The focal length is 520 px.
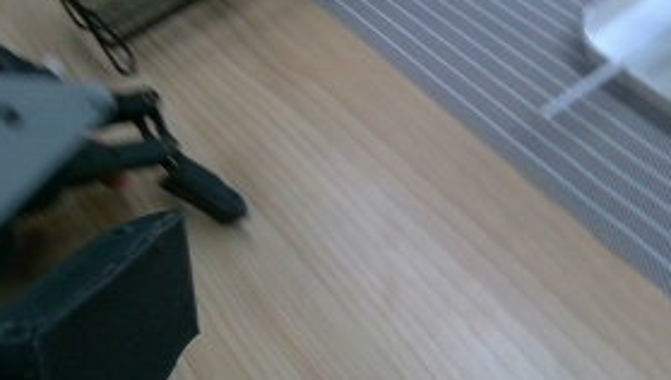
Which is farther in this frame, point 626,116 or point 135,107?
point 626,116

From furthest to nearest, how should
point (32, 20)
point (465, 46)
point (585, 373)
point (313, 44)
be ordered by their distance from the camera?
1. point (32, 20)
2. point (313, 44)
3. point (465, 46)
4. point (585, 373)

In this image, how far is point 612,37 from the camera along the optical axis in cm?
30.0

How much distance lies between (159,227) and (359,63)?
0.26 m

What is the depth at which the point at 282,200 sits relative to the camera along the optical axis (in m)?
0.27

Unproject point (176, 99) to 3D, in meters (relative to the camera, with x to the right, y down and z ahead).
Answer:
(-0.092, -0.053, 0.323)

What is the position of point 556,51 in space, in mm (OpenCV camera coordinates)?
(133, -83, 301)

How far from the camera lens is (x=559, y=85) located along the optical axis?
286 mm

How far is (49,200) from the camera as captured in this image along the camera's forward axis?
22.0cm

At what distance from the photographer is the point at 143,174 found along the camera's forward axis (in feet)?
0.96

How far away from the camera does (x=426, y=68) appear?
0.31m

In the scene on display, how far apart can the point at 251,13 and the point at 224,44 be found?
0.106ft

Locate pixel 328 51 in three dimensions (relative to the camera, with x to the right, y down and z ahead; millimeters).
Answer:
(-4, -86, 329)

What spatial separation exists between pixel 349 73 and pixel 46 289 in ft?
0.87

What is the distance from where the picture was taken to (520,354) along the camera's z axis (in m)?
0.21

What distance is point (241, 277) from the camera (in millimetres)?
251

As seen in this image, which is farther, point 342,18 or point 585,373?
point 342,18

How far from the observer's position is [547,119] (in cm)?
27.5

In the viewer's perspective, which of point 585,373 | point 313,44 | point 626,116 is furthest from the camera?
point 313,44

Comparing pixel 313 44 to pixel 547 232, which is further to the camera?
pixel 313 44

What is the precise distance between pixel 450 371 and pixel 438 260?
1.99 inches

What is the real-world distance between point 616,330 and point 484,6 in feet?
0.72

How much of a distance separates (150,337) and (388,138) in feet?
0.72
